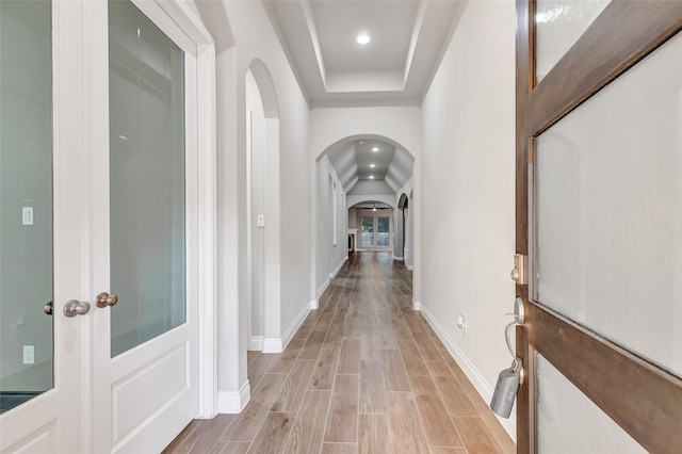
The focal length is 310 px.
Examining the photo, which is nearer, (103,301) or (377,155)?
(103,301)

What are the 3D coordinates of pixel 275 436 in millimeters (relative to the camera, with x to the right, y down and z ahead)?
(-357, 1141, 1701)

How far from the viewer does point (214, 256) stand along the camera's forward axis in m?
1.81

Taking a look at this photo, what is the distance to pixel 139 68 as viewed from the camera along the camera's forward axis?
144 centimetres

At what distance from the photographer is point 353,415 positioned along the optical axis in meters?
1.89

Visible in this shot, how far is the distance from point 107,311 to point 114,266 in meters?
0.18

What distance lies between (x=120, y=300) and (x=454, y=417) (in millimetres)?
1889

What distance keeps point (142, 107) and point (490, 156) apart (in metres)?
1.94

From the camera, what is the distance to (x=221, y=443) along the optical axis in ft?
5.36

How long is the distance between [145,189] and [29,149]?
0.50 metres

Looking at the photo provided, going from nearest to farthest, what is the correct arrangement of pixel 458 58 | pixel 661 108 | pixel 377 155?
pixel 661 108, pixel 458 58, pixel 377 155

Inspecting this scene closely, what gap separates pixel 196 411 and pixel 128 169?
4.60ft

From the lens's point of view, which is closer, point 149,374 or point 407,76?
point 149,374

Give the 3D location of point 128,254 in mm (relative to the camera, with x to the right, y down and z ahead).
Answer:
(-930, 119, 1365)

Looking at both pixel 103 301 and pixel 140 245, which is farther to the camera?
pixel 140 245

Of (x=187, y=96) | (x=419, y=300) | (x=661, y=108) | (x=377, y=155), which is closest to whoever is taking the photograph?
(x=661, y=108)

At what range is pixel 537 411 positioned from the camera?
88 centimetres

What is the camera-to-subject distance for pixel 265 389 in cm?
221

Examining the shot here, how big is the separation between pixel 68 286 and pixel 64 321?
0.12 meters

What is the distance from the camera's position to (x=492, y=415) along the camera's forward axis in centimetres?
187

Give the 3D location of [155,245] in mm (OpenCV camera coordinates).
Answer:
(-910, 91, 1527)

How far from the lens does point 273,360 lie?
8.86 feet

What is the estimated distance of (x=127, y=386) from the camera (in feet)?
4.33
